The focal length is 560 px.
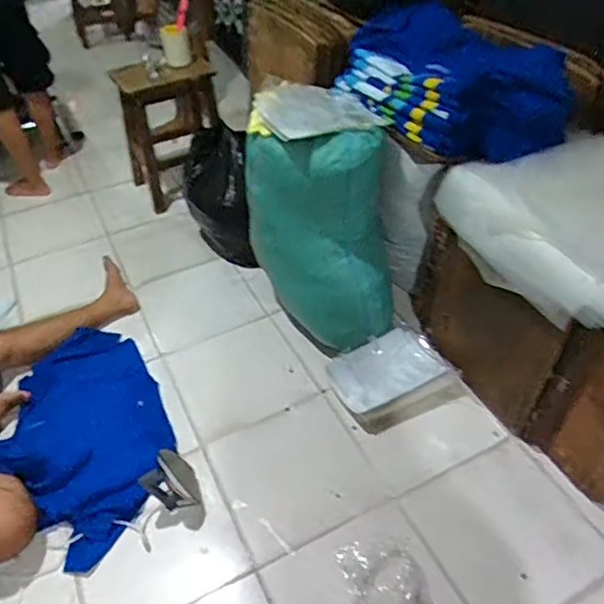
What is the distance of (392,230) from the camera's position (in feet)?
5.942

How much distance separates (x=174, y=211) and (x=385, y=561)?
1830 mm

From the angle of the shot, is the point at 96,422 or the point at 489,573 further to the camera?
the point at 96,422

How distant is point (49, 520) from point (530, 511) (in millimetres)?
1256

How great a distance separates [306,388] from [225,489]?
411 mm

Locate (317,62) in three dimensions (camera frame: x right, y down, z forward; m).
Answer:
(0.055, -0.852, 2.005)

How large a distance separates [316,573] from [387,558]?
0.175 meters

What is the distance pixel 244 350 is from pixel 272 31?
1166 millimetres

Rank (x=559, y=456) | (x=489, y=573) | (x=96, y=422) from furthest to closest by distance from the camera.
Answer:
(x=96, y=422), (x=559, y=456), (x=489, y=573)

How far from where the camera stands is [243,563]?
1405 millimetres

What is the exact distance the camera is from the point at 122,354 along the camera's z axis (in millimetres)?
1942

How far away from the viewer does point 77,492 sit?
5.012ft

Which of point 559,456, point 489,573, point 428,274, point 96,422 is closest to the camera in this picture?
point 489,573

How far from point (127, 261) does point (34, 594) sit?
154.7 centimetres

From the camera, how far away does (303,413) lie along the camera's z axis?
1.739 m

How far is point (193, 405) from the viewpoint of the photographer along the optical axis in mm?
1771

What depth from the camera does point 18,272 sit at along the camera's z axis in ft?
7.435

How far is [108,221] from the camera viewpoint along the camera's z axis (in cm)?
259.5

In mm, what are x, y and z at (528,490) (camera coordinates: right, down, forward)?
(600, 501, 1497)

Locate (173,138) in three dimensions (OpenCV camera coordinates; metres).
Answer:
(-0.569, -0.724, 2.500)

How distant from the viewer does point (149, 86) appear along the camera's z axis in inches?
92.66

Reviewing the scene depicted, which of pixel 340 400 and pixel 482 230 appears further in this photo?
pixel 340 400
